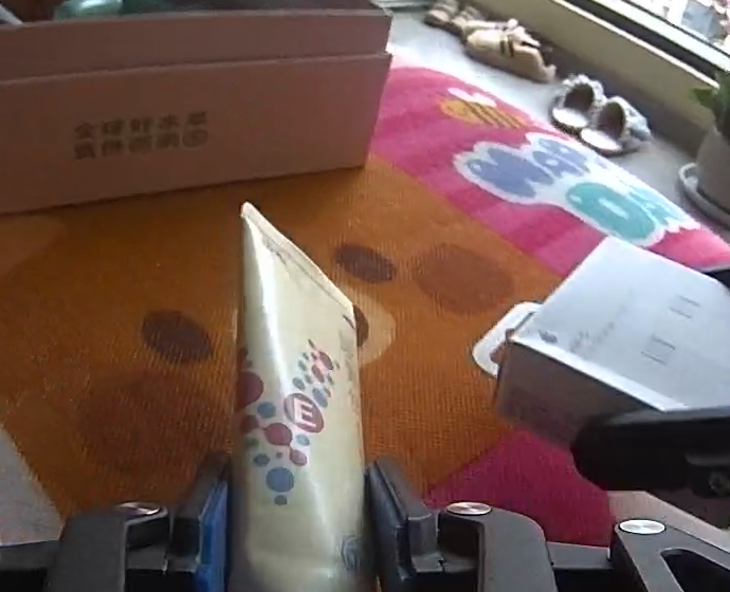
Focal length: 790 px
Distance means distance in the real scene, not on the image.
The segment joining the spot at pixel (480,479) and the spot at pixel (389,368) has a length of 0.047 meters.
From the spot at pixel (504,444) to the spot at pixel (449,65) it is 1.984 meters.
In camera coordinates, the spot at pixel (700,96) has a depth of 1.755 meters.
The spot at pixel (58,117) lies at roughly 0.240 meters from the camera.
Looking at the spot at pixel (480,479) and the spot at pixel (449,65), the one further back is the spot at pixel (449,65).
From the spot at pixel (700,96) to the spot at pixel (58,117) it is 1.820 meters.
